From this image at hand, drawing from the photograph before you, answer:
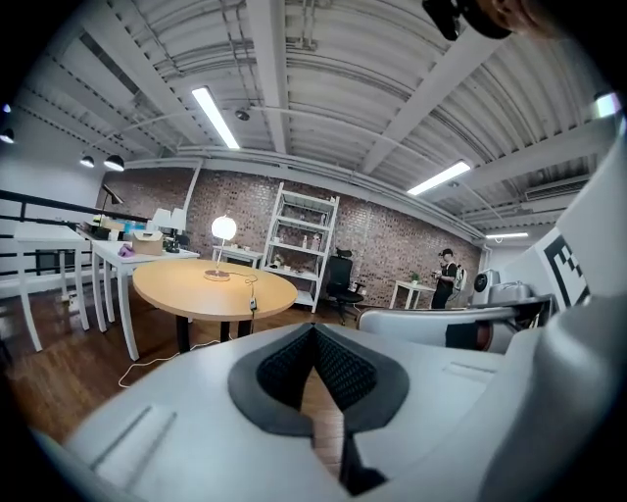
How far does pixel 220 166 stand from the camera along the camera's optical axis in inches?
109.93

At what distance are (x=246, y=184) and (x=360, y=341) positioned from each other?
346.7cm

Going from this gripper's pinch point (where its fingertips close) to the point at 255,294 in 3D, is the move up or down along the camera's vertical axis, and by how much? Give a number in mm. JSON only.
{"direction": "down", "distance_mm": 179}

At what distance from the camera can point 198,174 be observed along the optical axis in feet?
8.562

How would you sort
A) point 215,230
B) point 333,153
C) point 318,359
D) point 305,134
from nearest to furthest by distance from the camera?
point 318,359
point 215,230
point 305,134
point 333,153

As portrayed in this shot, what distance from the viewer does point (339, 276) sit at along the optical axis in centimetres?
257.8

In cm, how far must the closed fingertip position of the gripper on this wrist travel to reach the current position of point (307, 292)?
292.1

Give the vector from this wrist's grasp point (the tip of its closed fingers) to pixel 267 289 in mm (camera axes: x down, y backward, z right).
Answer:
(187, -738, -276)

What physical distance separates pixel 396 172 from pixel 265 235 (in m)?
3.021

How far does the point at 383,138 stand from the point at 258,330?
9.231ft

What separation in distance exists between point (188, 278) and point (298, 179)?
2838 mm

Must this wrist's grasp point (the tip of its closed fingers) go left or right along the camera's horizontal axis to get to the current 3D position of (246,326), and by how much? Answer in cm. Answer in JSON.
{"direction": "left", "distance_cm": 37.5}

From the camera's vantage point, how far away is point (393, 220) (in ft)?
10.306

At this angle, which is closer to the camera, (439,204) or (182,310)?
(182,310)

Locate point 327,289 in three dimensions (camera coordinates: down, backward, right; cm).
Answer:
(68.1, -244.4, 25.1)

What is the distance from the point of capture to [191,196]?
9.012ft

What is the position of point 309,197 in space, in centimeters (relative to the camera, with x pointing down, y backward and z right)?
(-85.0, -233.5, -6.1)

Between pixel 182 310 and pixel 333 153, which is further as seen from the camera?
pixel 333 153

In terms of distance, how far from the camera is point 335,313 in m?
2.571

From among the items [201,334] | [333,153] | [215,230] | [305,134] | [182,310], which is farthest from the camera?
[333,153]

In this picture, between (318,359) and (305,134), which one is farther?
(305,134)

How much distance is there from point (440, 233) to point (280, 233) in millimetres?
4135

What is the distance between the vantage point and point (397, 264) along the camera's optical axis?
10.343 ft

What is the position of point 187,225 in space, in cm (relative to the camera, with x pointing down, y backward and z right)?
(-55.6, -274.3, -283.3)

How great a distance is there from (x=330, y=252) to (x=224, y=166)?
306.5 cm

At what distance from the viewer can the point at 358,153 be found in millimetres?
2458

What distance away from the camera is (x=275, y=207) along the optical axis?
7.285 ft
